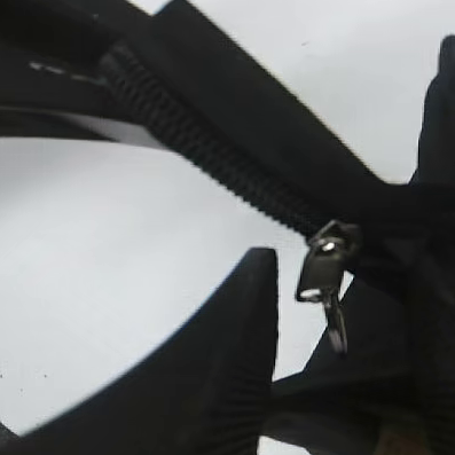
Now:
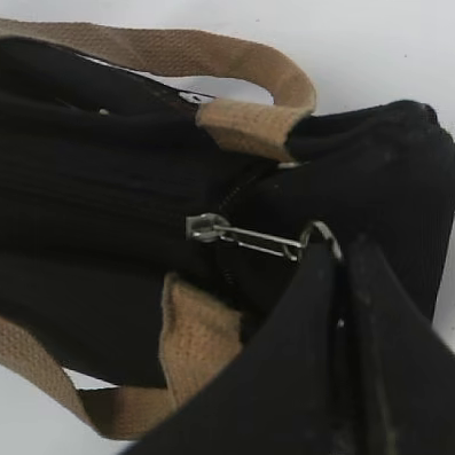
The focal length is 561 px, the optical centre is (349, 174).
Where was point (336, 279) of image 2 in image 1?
on the gripper
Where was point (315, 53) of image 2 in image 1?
out of view
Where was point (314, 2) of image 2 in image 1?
out of view
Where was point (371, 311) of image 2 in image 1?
on the gripper
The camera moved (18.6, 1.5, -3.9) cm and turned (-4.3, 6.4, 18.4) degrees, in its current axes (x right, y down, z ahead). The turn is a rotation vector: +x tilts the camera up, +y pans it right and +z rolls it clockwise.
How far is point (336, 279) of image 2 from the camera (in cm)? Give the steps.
Match in image 1: it moves with the camera, so can't triangulate
Estimated depth ~ 10.2 cm
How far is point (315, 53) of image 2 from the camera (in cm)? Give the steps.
Match in image 1: out of view, so can't triangulate
Estimated depth ~ 34.7 cm
